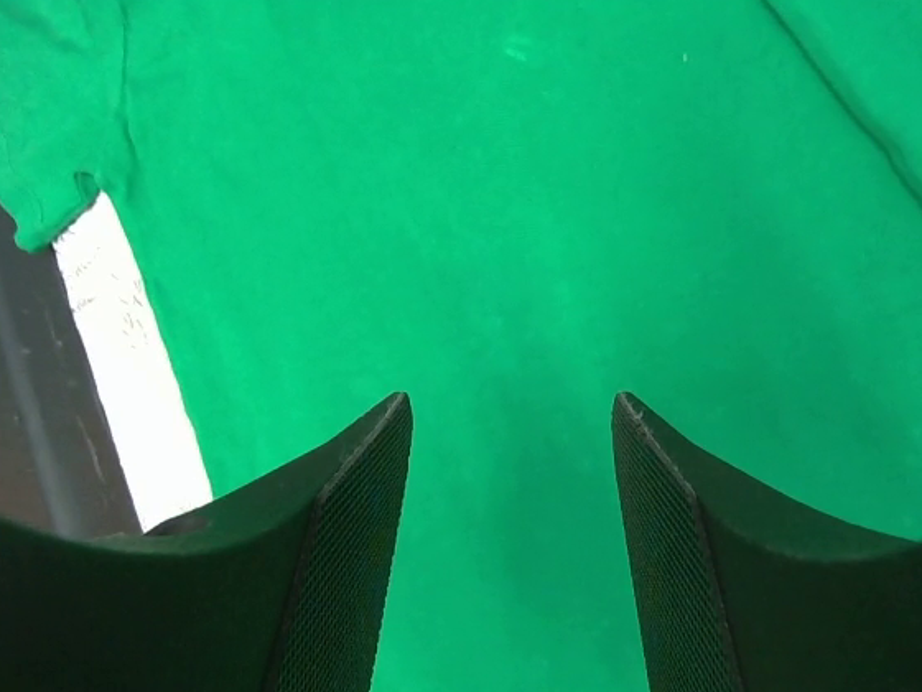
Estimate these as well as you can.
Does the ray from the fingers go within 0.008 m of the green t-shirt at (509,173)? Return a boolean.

False

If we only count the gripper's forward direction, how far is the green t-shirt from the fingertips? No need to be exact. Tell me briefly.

About 0.11 m.

